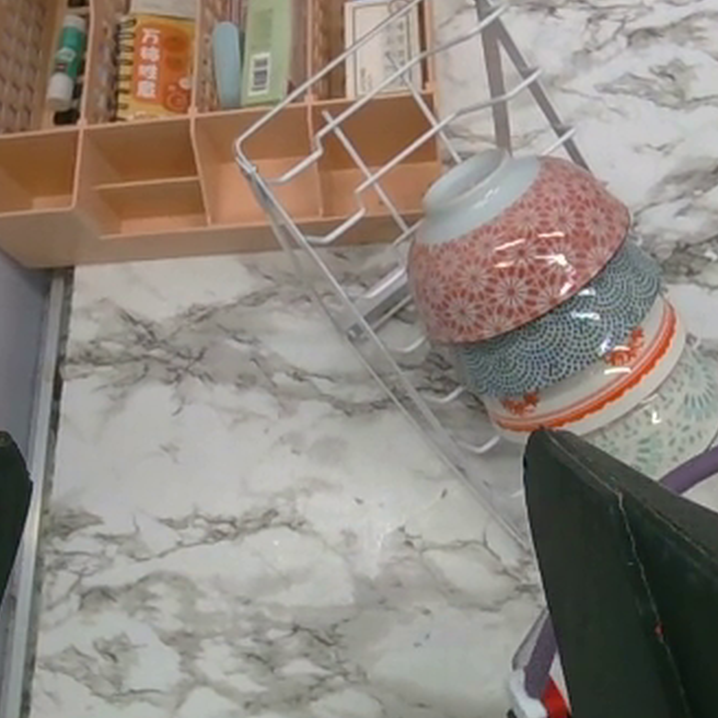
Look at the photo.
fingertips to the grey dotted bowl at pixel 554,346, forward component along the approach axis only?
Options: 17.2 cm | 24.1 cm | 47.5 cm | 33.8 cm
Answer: 17.2 cm
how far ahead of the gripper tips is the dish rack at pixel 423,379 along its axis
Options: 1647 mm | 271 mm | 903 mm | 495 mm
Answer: 271 mm
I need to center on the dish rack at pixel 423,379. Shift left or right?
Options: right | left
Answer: right
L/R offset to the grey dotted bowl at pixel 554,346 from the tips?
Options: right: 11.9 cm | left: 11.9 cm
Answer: right: 11.9 cm
